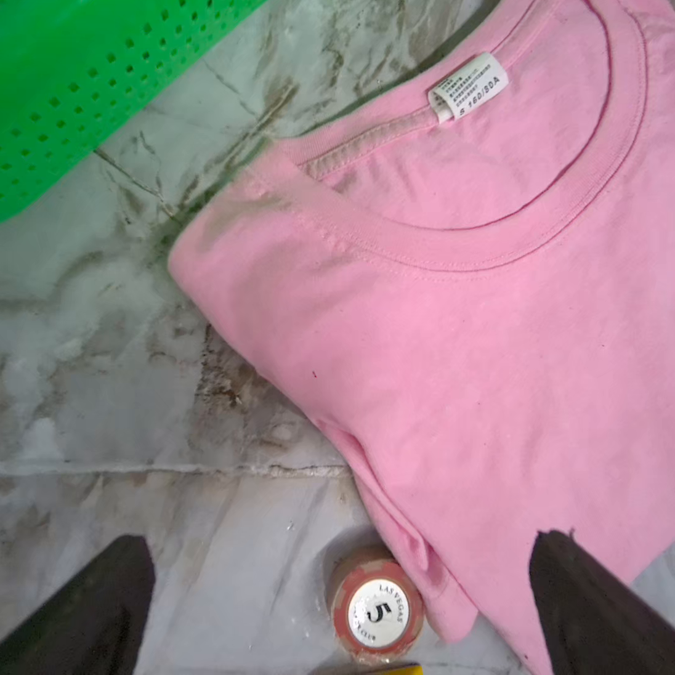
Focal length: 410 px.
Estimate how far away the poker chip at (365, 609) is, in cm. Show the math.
Real size ≈ 3.6 cm
Edges: (334, 628), (413, 583)
Apparent size = √((413 - 334)² + (628 - 583)²) = 91 px
Distance = focal length × real size / apparent size = 410 × 3.6 / 91 = 16.2 cm
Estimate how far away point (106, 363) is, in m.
0.178
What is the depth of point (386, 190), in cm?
18.8
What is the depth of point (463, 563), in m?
0.175
